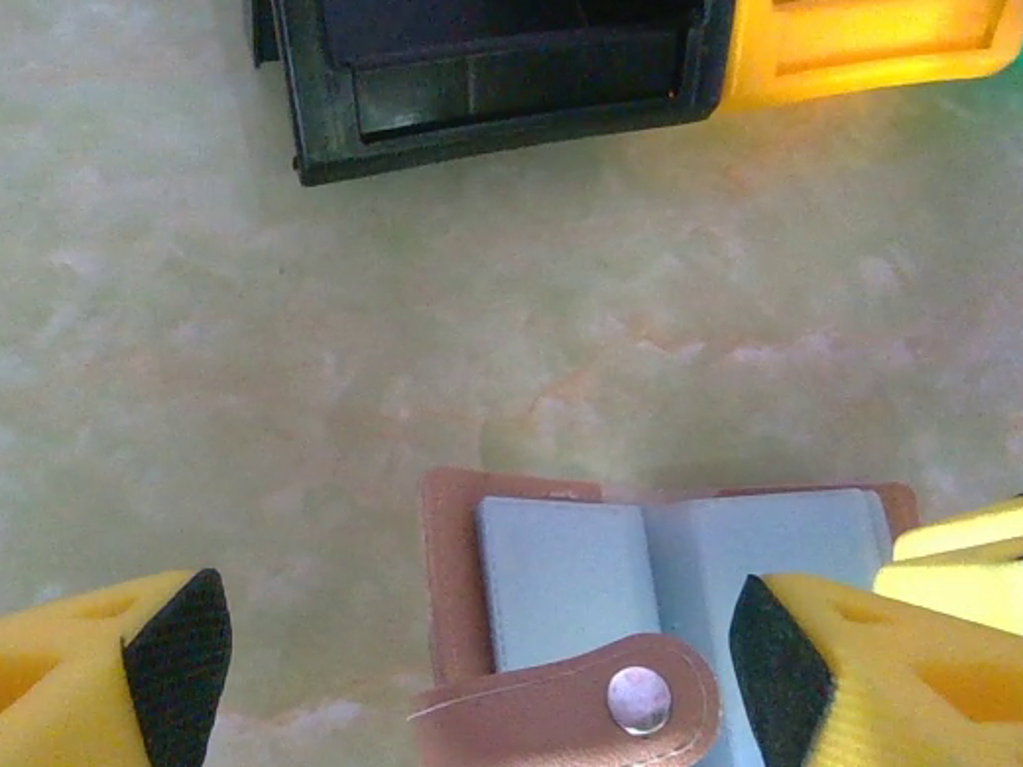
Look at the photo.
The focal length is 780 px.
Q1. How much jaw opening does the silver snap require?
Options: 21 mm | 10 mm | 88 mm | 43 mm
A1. 10 mm

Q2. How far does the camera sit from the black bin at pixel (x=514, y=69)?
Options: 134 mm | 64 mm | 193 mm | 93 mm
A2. 193 mm

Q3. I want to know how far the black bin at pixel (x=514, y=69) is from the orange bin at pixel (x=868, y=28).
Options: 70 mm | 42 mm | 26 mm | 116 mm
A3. 116 mm

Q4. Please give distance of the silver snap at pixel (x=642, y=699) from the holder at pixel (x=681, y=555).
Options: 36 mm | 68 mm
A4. 68 mm

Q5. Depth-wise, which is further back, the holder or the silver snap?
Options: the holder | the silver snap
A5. the holder

